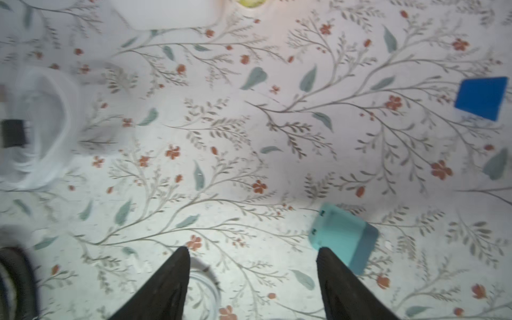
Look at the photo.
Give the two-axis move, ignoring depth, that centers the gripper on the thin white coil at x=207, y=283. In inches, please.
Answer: 1.9 inches left, 4.1 inches down
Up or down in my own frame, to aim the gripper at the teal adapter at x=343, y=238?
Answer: Down
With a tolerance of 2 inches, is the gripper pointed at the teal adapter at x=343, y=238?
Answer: No
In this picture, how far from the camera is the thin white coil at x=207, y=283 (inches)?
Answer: ~7.3 inches
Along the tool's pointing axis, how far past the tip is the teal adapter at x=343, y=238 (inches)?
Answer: ~1.8 inches
